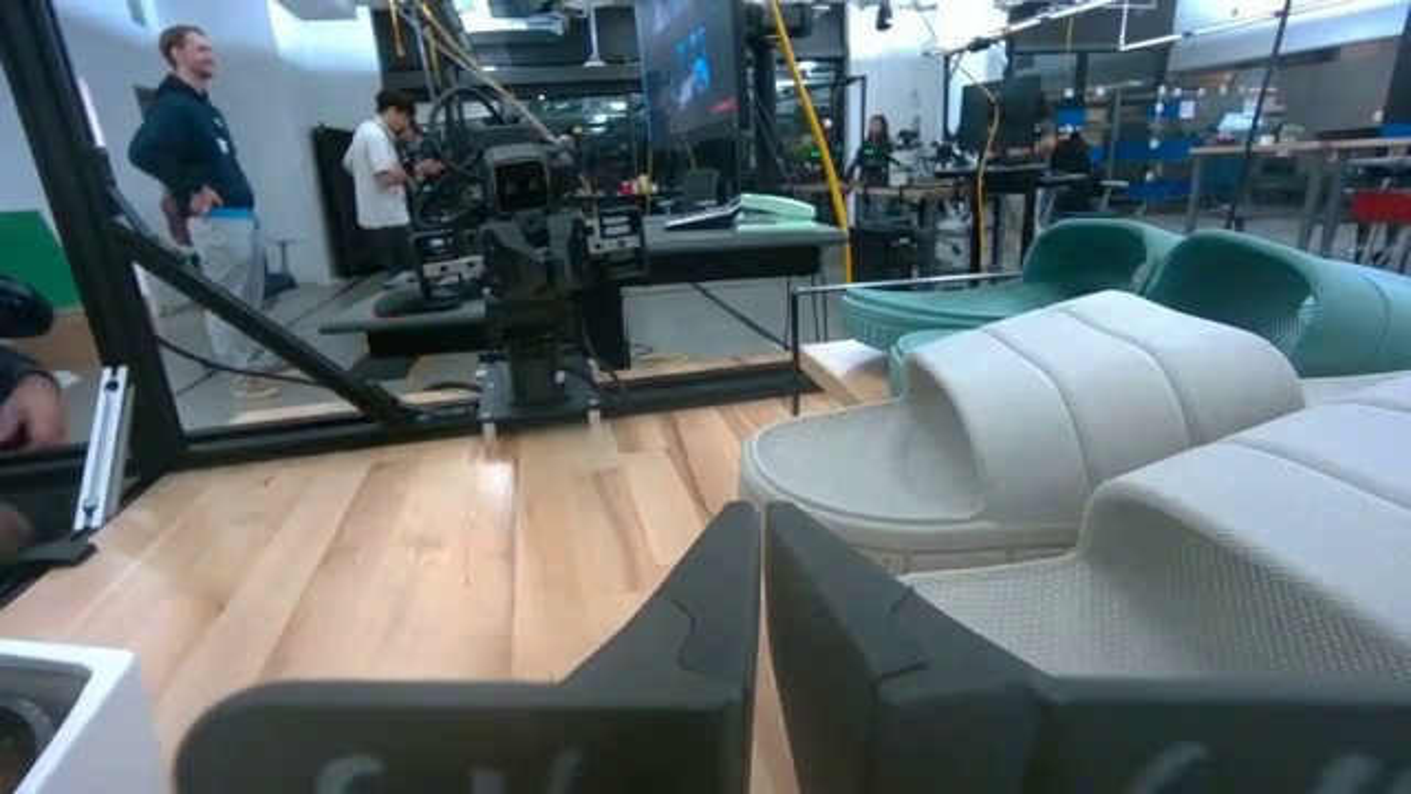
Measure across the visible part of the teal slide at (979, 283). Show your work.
Real span: about 16.0 cm
Edge pixels: (845, 316), (1177, 237)
Apparent span = sqrt((1177 - 845)^2 + (316 - 237)^2) = 341 px
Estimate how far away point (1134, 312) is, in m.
0.204
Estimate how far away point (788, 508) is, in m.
0.103
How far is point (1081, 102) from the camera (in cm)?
499.4
